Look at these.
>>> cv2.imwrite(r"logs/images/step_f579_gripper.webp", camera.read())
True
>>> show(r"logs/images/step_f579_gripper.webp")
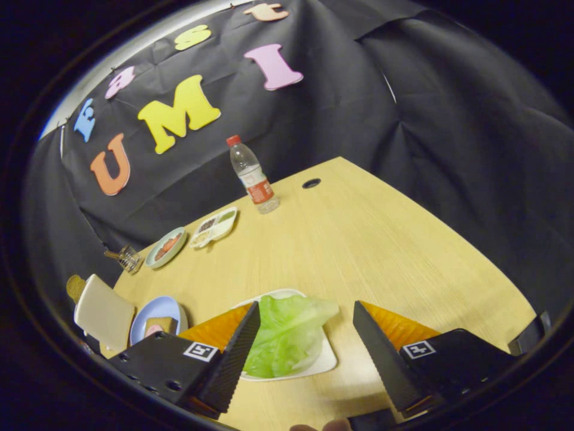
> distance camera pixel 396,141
742mm.
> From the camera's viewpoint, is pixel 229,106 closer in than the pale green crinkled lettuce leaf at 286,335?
No.
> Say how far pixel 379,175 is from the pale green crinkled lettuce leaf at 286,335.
907mm.
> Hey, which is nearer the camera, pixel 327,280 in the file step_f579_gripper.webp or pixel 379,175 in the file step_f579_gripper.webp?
Pixel 327,280 in the file step_f579_gripper.webp.
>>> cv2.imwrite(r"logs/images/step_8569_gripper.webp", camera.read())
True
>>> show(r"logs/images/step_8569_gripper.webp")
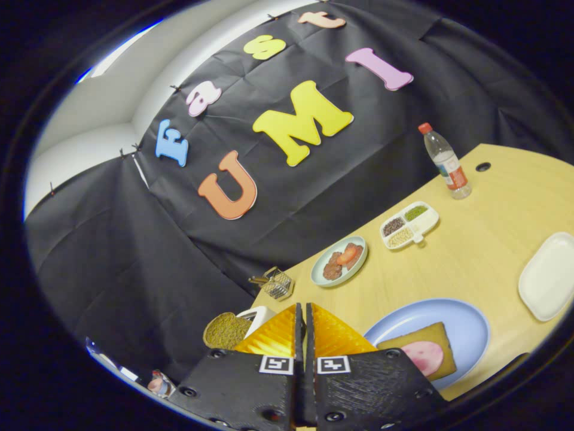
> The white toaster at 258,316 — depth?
261mm.
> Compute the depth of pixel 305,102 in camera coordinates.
683mm.
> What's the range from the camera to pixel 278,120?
740mm.
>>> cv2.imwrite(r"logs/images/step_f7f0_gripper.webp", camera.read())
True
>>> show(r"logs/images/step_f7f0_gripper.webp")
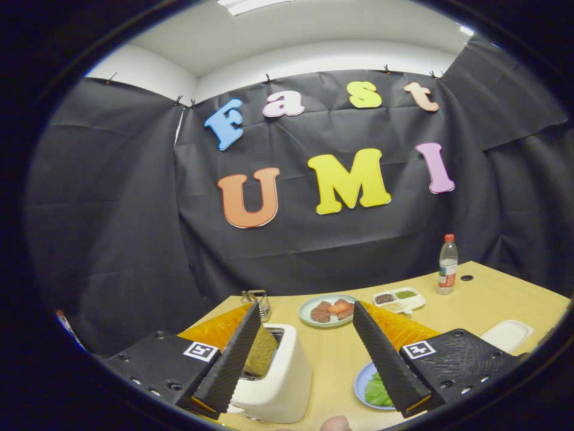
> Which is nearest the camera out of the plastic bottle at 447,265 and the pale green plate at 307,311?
The plastic bottle.
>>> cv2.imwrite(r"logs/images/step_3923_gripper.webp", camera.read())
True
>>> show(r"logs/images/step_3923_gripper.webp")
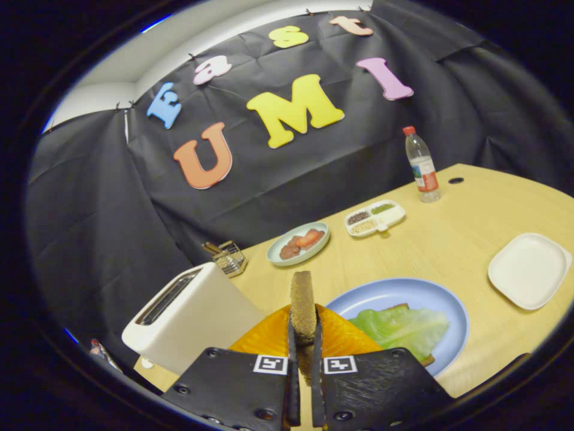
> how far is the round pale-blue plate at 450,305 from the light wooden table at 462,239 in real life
184mm.
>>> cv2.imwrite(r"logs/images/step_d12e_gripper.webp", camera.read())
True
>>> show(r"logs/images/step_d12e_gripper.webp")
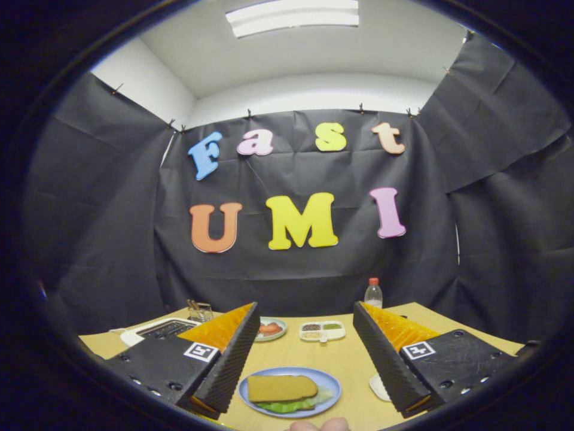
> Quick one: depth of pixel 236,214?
1035mm.
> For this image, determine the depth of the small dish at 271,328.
598mm.
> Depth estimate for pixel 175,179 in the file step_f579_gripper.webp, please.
769mm.
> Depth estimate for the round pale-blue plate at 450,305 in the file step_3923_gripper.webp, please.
128mm.
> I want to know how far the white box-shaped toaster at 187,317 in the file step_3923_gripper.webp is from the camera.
165mm.
